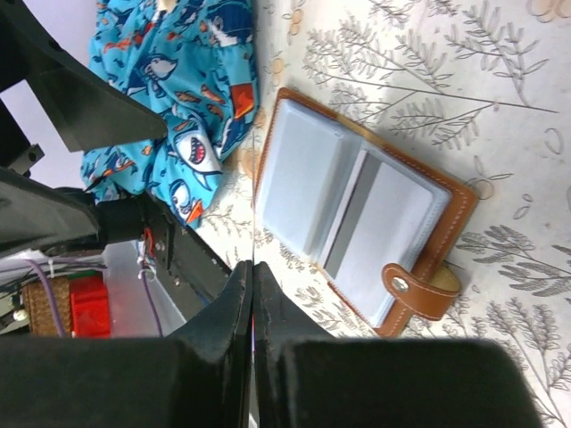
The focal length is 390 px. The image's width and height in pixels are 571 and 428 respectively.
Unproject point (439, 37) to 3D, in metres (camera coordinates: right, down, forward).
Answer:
(0.074, -0.086, 0.192)

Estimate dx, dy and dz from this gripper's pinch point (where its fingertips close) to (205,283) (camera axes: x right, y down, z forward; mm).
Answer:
(-80, 61, 291)

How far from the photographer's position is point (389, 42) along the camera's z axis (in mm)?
214

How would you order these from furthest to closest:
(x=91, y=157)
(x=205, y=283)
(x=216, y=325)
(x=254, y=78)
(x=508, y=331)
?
(x=91, y=157) → (x=205, y=283) → (x=254, y=78) → (x=508, y=331) → (x=216, y=325)

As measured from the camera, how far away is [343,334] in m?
0.272

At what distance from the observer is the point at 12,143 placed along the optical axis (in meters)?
0.223

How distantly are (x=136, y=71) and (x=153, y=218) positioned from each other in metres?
0.211

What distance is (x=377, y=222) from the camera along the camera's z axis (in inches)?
8.76

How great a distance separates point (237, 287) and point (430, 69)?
0.156 m

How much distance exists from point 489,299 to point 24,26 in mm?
283

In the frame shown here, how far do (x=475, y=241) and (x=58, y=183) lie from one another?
0.777 metres

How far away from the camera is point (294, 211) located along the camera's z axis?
0.276 m

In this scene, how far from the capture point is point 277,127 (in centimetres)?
27.5

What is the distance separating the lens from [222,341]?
0.070 meters

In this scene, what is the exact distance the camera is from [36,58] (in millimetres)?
209

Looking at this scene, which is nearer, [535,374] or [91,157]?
[535,374]

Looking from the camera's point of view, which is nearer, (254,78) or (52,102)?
(52,102)

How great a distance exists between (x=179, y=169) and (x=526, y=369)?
326mm

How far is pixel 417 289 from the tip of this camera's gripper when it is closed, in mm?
90

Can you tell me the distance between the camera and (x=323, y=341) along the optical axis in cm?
3.3

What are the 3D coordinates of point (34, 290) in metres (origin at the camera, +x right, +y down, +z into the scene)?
(-0.543, 0.165, 0.787)

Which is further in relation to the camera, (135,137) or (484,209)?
(135,137)

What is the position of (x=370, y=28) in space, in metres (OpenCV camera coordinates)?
(0.048, -0.105, 0.222)

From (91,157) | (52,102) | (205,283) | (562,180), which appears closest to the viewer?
(562,180)

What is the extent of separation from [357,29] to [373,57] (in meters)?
0.021

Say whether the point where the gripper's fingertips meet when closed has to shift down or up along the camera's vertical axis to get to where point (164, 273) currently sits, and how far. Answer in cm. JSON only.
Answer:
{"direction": "down", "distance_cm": 6.3}

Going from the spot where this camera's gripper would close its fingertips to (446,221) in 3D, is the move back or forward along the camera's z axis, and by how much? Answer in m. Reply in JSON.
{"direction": "forward", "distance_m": 0.045}
